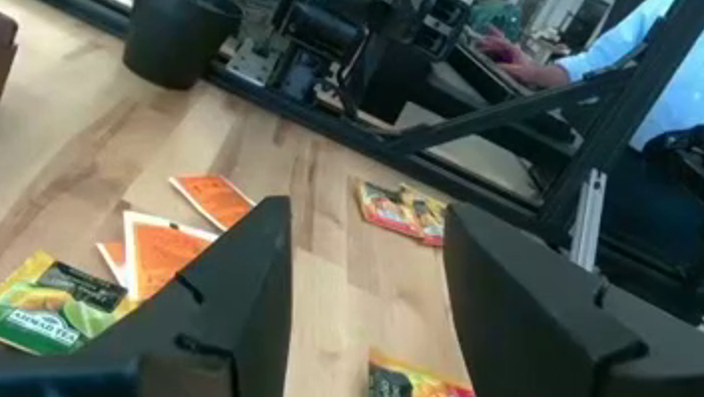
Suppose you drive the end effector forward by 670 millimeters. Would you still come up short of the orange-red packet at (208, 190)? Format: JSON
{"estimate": false}

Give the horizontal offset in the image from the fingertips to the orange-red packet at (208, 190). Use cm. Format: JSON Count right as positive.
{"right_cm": -9.8}

